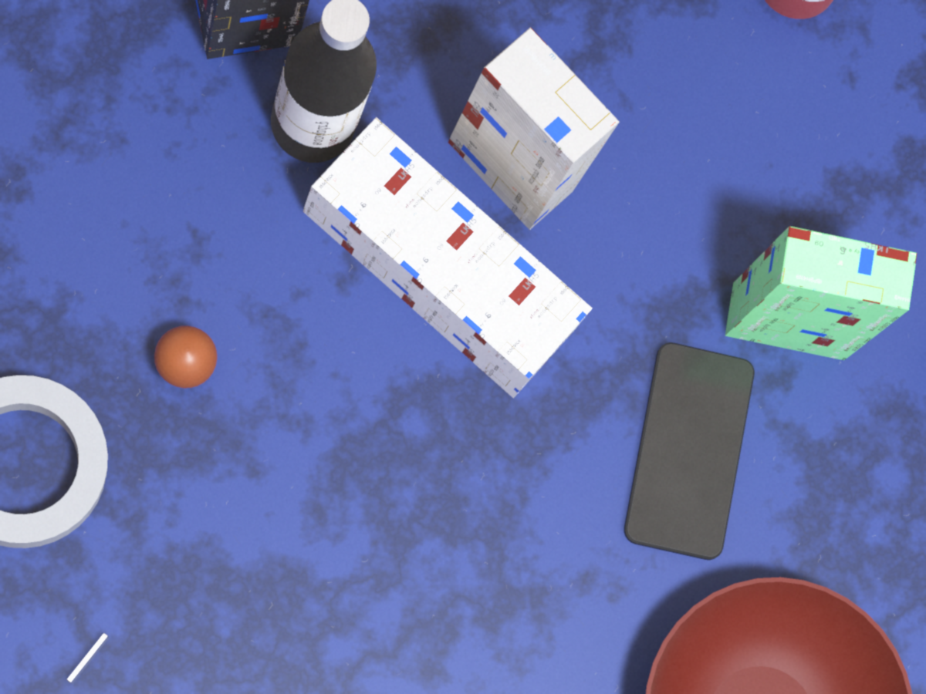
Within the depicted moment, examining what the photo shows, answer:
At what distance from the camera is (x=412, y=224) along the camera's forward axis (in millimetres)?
2037

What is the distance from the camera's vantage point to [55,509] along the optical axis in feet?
6.592

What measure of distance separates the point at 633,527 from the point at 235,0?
45.5 cm

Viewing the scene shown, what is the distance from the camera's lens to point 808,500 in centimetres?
210.8

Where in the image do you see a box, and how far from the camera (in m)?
[444, 257], 2.035 m

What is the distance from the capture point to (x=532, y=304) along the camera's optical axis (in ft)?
6.682

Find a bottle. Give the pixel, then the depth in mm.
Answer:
(325, 84), 1955 mm

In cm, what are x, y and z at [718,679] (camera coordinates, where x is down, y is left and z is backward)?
(23.0, -17.7, -206.7)

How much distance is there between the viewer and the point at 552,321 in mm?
2036

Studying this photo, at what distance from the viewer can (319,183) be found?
2.034m

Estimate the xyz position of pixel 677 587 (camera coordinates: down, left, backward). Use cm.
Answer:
(16.7, -14.9, -208.2)

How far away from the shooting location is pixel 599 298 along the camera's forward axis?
6.947 feet

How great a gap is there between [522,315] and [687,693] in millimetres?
285

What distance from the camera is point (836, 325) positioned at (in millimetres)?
2042

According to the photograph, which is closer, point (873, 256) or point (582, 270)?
point (873, 256)

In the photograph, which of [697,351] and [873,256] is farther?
[697,351]

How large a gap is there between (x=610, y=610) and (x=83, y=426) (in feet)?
1.260

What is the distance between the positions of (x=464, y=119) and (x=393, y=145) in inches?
2.10
